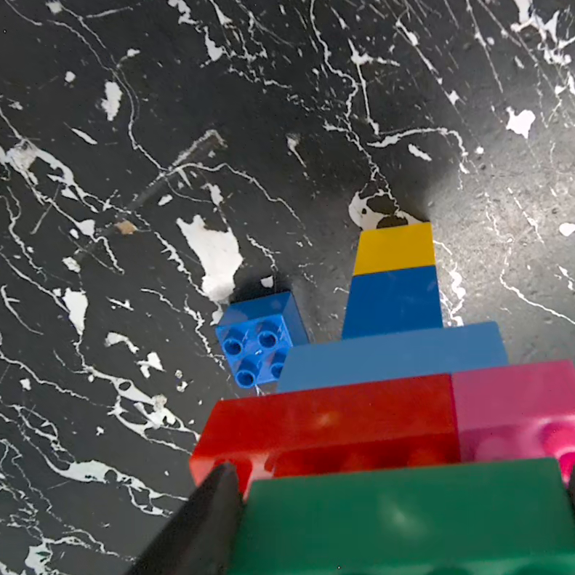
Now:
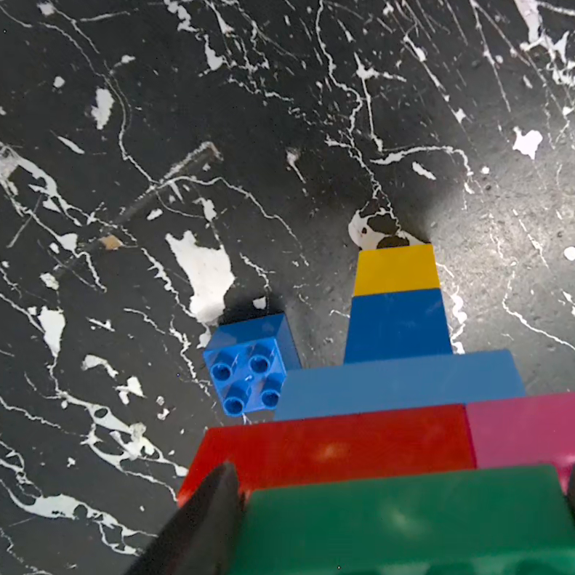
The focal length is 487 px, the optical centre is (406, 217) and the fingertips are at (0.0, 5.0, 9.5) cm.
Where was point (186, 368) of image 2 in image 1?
[201, 344]
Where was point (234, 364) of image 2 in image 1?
[244, 340]
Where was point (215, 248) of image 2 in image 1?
[223, 231]
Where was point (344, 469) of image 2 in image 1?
[342, 450]
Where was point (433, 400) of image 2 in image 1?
[424, 370]
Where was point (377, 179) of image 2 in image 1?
[375, 162]
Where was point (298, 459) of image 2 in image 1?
[299, 431]
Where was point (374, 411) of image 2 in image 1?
[370, 381]
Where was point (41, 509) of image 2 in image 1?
[75, 474]
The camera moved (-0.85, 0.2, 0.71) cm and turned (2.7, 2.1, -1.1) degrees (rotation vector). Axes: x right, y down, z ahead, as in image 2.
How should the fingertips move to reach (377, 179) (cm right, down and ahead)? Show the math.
Match in image 1: (375, 162)
Lens distortion: small
Corrected for the turn = (375, 162) rotated by (-2.7, -2.1, 1.1) degrees = (358, 184)
Disparity in x = 358 - 377 = -19 px
Pixels from centre = 358 - 406 = -48 px
Depth = (focal length * move right - pixels from centre * move ahead) / disparity = (487 * (-0.85) - (-48) * 0.71) / (-19) = (-413.95 - (-34.08)) / (-19) = -379.87 / (-19) = 20.0 cm
Right of the camera: about -1.2 cm
Down from the camera: about -1.4 cm
From the fingertips = (right, down, depth) - fingertips = (-1.2, -1.4, 20.0) - (0.0, 5.0, 9.5) = (-1.2, -6.4, 10.5) cm
Would closing now pinch that exact spot? no
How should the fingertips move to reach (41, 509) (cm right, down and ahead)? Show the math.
Match in image 1: (75, 474)
Lens distortion: small
Corrected for the turn = (75, 474) rotated by (-2.7, -2.1, 1.1) degrees = (33, 505)
Disparity in x = 33 - 41 = -8 px, too small to triangulate
Depth by eye: about 24.7 cm
Right of the camera: about -18.5 cm
Down from the camera: about 14.0 cm
From the fingertips = (right, down, depth) - fingertips = (-18.5, 14.0, 24.7) - (0.0, 5.0, 9.5) = (-18.5, 9.0, 15.2) cm
Would closing now pinch that exact spot? no
